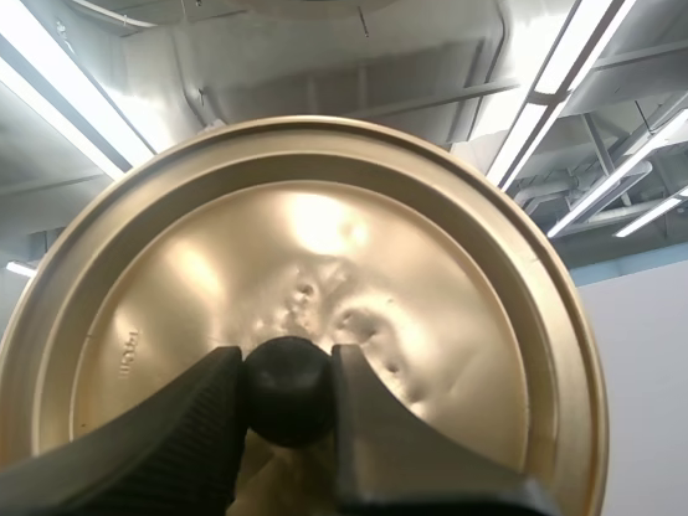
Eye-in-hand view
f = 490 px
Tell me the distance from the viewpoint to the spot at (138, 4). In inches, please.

About 81.8 in.

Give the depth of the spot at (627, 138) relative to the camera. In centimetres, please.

Roughly 397.9 cm.

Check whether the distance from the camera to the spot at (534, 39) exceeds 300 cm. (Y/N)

N.

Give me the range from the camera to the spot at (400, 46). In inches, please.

86.5 in or so.

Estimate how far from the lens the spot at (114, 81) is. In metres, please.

Maybe 2.185 m.

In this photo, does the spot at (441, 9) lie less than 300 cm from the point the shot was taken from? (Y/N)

Y.

